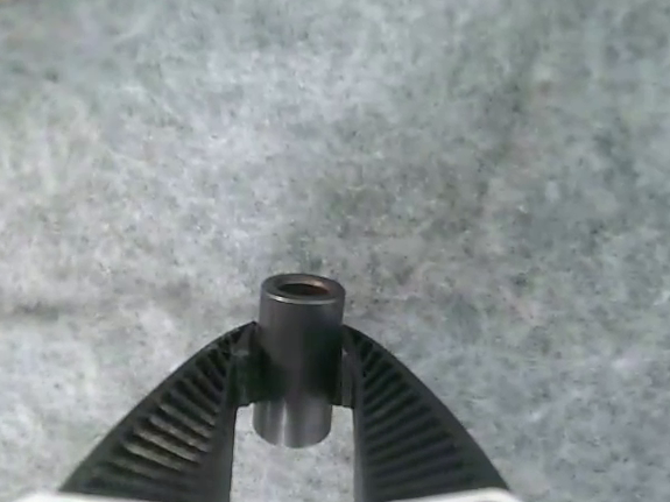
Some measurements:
1. Tell me if the dark sleeve @ (300, 362) is beyond 200 mm from the camera.
no
2. Find the distance between the spot at (662, 496) and the camera. A rough figure will do. Reply in plain English.
The spot at (662, 496) is at a depth of 141 mm.
3. From the camera, how far is the spot at (482, 377)? A rough figure will do. Reply in plain English.
The camera is separated from the spot at (482, 377) by 140 mm.
